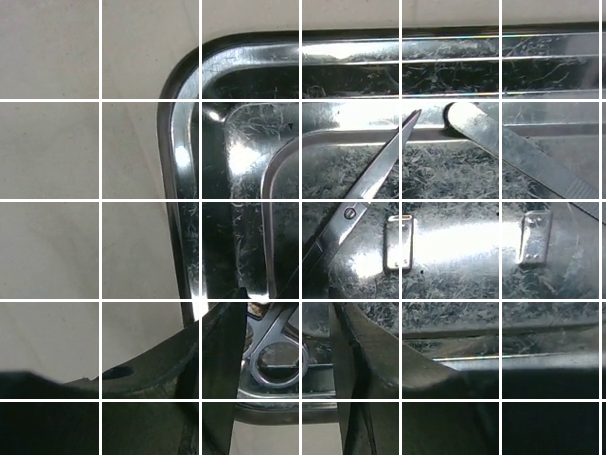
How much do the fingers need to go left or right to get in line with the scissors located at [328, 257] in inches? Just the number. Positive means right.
0.6

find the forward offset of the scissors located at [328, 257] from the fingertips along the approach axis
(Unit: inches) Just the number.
0.7

